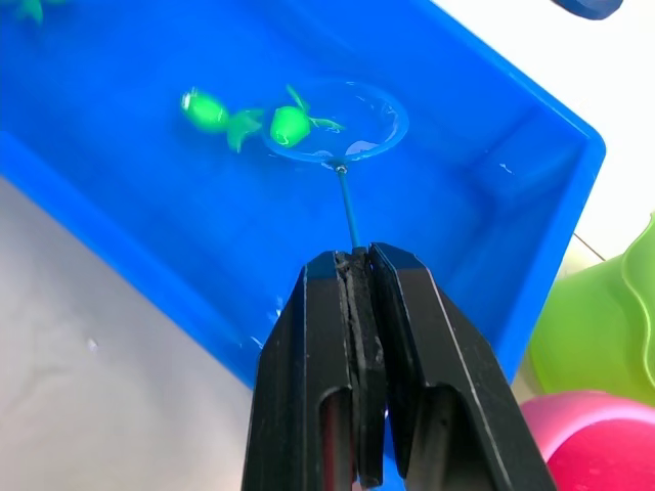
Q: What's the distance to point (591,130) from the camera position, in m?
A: 0.204 m
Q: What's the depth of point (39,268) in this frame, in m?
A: 0.174 m
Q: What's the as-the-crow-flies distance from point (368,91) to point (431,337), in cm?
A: 19.9 cm
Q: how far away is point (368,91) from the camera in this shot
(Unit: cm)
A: 23.2 cm
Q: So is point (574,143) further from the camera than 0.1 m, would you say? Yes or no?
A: yes
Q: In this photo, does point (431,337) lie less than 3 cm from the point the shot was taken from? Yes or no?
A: no
